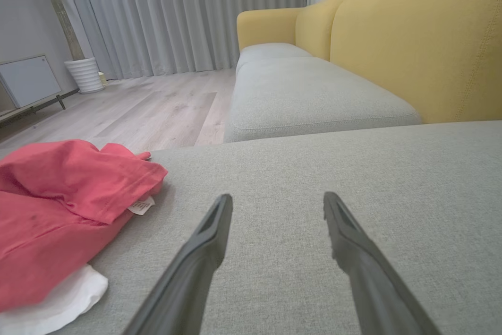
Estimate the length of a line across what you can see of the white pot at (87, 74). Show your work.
Actual size: about 27.5 cm
Opposite edges: (74, 78), (98, 71)
Apparent size = sqrt((98 - 74)^2 + (78 - 71)^2) = 25 px
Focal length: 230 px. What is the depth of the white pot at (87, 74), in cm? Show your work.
Depth = focal length * actual size / apparent size = 230 * 27.5 / 25 = 253.0 cm
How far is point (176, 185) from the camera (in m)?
0.324
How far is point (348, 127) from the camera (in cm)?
61.0
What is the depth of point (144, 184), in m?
0.256
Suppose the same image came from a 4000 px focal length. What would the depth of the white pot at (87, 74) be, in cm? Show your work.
Depth = focal length * actual size / apparent size = 4000 * 27.5 / 25 = 4400.0 cm
